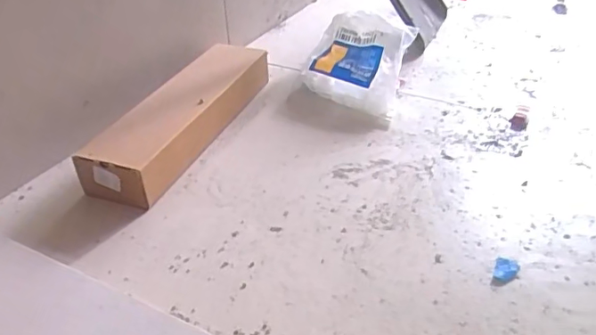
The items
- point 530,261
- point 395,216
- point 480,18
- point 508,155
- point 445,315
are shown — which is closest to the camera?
point 445,315

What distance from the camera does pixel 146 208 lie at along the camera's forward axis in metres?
0.732

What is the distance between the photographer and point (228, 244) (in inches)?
26.43

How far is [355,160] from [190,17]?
438 millimetres

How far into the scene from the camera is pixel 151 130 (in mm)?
752

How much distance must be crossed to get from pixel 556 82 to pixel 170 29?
2.438 ft

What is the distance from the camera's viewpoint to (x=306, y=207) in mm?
727

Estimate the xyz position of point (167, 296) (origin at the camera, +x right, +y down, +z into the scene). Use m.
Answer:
(-0.145, 0.143, 0.602)

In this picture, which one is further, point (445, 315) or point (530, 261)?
point (530, 261)

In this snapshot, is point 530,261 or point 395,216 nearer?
point 530,261

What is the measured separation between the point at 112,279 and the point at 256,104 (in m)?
0.426

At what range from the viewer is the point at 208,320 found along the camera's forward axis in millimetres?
575

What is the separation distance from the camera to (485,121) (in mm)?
896

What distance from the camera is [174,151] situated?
0.793m

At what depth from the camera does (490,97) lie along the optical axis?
96.4 centimetres

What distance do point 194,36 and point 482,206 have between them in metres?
0.618

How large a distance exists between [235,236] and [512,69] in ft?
2.260

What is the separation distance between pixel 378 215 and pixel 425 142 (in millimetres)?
200

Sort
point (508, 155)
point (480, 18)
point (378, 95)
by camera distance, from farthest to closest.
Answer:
point (480, 18), point (378, 95), point (508, 155)

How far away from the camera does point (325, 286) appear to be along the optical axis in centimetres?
61.2

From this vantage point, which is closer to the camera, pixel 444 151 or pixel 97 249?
pixel 97 249

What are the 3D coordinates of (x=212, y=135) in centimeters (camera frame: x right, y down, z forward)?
(-13.5, -5.1, 85.0)

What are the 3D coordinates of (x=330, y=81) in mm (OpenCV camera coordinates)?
(58, -151, 929)
